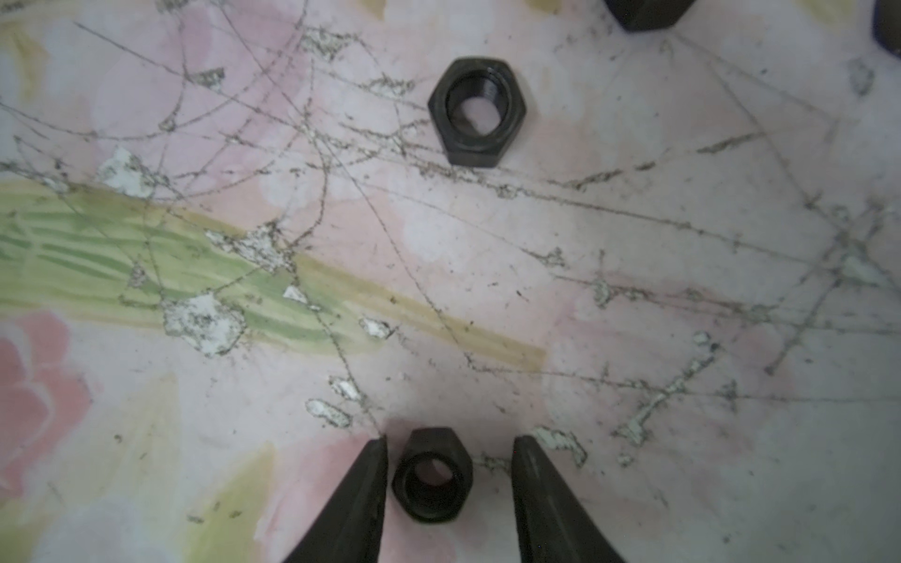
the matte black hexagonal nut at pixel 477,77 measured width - 2.3 cm.
